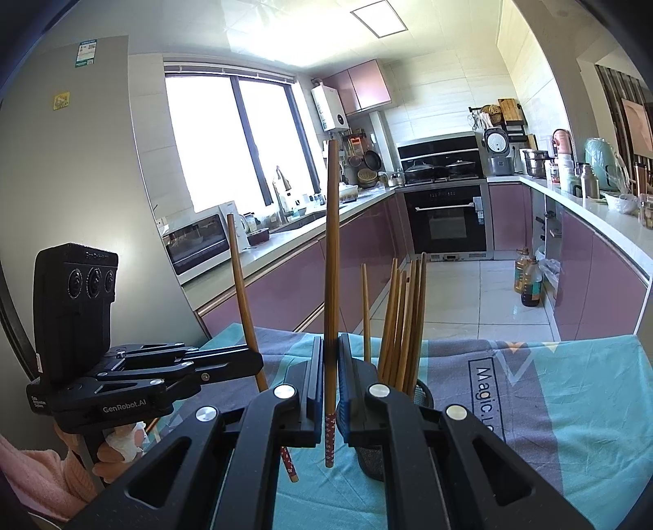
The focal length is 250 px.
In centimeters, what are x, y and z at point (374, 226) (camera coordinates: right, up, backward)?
(32.8, 41.0, -178.1)

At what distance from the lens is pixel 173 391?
110mm

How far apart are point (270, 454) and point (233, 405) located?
353 mm

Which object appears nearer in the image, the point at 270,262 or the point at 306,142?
the point at 270,262

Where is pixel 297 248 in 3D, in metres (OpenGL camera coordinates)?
(-0.136, 0.148, -1.074)

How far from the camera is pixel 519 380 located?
0.229 m

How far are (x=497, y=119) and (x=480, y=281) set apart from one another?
5.082ft

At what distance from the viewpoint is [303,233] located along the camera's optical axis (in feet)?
3.583

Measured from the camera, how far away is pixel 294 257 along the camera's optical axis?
1.038 metres

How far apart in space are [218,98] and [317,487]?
2.037m

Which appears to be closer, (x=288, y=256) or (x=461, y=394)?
(x=461, y=394)

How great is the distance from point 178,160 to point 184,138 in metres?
0.308

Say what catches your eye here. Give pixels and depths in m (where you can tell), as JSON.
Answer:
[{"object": "mesh holder", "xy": [423, 394]}, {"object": "upright chopstick", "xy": [332, 265], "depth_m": 0.108}]

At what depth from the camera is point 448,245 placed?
2.076m

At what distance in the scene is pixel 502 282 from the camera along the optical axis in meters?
1.570

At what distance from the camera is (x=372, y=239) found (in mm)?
1750

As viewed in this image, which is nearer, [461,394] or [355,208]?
[461,394]

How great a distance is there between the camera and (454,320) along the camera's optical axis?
141.5cm
